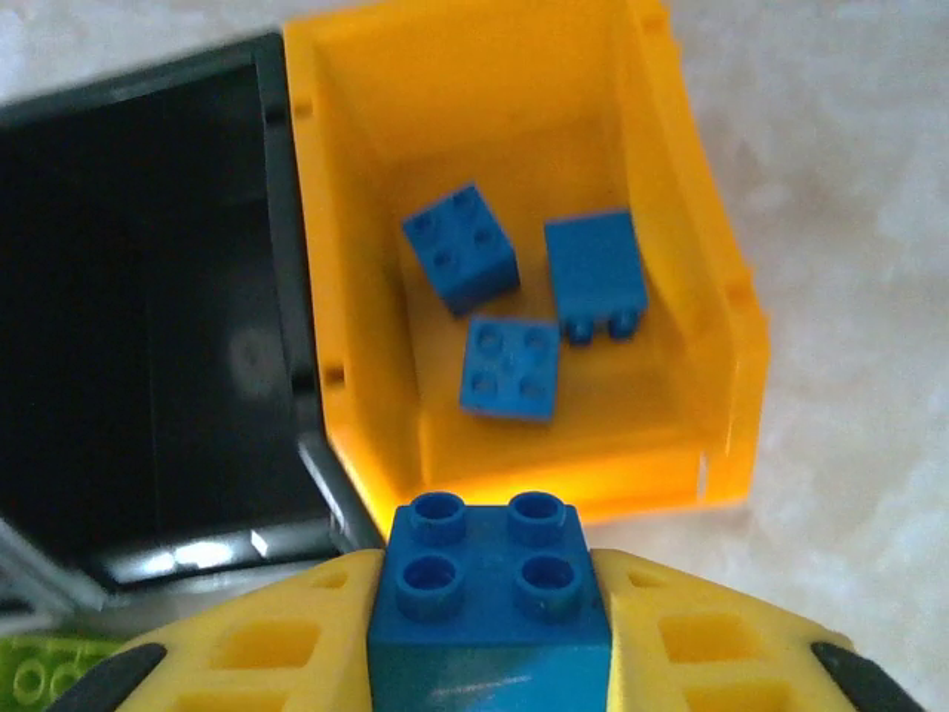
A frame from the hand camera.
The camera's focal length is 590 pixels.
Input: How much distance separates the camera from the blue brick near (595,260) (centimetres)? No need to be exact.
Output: about 21 cm
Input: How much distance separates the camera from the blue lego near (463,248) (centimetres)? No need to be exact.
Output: about 21 cm
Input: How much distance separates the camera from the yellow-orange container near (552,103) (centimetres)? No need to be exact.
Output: about 24 cm
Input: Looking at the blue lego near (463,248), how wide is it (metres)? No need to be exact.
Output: about 0.03 m
